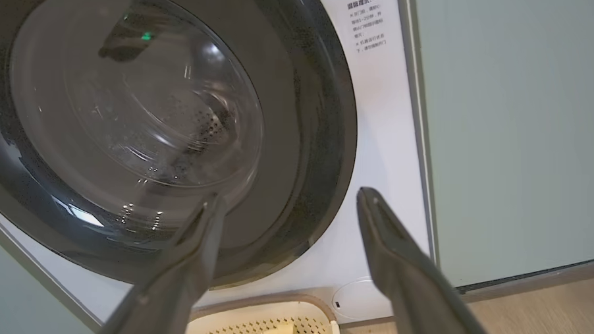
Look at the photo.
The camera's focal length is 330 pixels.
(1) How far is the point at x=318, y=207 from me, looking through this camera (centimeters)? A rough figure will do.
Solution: 36 cm
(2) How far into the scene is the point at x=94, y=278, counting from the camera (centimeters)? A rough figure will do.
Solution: 51 cm
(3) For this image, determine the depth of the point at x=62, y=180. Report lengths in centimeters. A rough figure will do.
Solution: 40 cm
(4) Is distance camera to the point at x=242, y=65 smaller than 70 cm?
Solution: yes
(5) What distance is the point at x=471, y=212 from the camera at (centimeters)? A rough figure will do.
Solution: 42 cm
